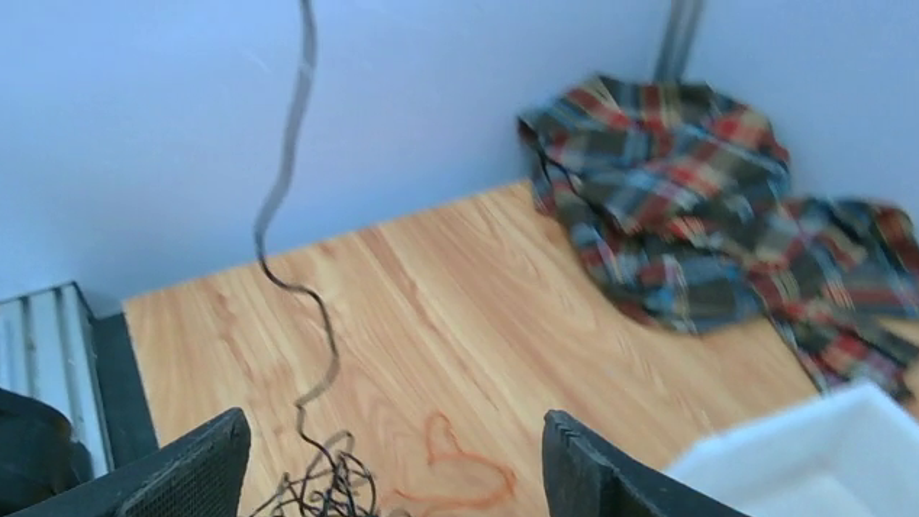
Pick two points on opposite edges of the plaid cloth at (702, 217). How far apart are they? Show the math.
Actual size ~ 43.4 cm
Opposite edges: (519, 126), (903, 318)
Size in the image = sqrt((903 - 519)**2 + (318 - 126)**2) = 429 px
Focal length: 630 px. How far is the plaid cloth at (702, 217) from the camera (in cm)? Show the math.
Distance = focal length * actual size / size in the image = 630 * 43.4 / 429 = 63.7 cm
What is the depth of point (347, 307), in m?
0.589
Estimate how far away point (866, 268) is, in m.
0.602
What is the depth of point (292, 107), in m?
0.600
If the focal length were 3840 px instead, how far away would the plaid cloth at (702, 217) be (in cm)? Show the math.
Distance = focal length * actual size / size in the image = 3840 * 43.4 / 429 = 388.5 cm
